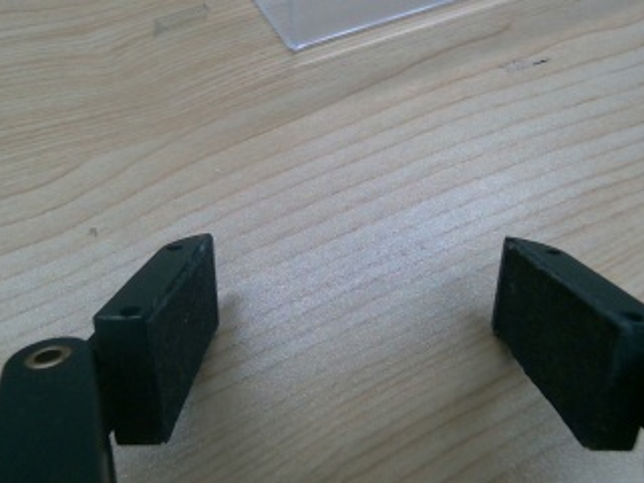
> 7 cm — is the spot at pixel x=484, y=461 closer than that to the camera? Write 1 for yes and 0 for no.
0
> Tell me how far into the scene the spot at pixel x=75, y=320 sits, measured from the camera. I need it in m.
0.145 m from the camera.
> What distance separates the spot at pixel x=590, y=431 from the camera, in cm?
I'd estimate 8.0 cm.
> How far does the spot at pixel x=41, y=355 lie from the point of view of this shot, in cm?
Approximately 6.7 cm.
